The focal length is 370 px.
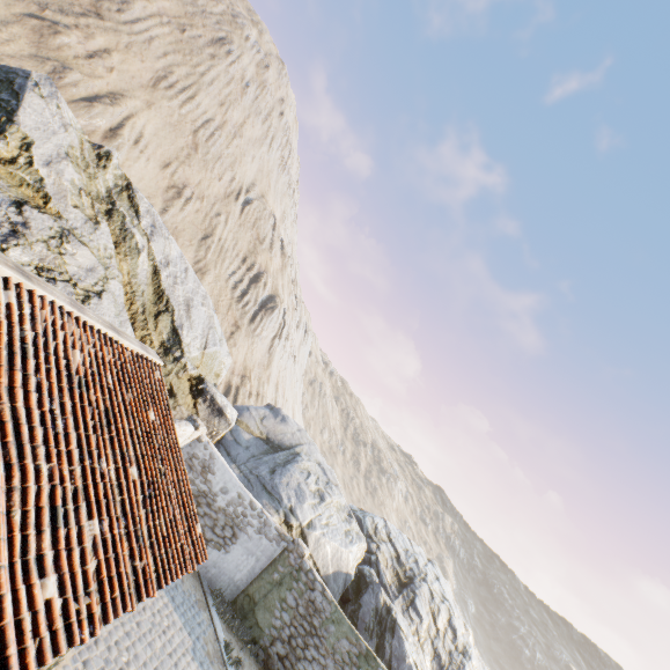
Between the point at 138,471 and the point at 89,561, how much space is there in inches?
72.3

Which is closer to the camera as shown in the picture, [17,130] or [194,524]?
[194,524]

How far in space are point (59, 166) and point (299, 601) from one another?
16.6 m

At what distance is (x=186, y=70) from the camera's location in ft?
136

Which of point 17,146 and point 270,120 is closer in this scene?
point 17,146

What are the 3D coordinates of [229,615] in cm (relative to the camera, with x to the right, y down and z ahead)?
(-357, 938, 1266)

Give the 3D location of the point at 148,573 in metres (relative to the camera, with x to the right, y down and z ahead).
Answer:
(-2.58, 3.27, 5.16)

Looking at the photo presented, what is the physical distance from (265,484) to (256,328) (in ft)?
88.5

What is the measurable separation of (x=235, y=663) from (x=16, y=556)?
37.2ft

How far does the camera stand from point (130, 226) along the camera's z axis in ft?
45.6

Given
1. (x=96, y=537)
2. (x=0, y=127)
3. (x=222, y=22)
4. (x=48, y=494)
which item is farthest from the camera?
(x=222, y=22)

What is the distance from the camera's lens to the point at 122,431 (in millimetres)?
5842

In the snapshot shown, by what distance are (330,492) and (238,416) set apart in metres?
6.04

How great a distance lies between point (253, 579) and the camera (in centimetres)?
1353

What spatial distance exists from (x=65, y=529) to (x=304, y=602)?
38.6ft

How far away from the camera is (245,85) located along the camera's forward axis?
54.0m

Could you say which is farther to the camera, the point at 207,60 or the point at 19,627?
the point at 207,60

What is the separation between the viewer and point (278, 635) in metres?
12.9

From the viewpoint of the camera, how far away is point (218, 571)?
44.0 feet

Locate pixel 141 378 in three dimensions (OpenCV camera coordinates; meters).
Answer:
(-3.86, 0.86, 7.34)

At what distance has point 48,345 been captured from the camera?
4884mm

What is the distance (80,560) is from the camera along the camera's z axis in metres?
4.16

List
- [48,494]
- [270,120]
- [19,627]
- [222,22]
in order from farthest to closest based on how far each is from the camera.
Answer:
[270,120]
[222,22]
[48,494]
[19,627]
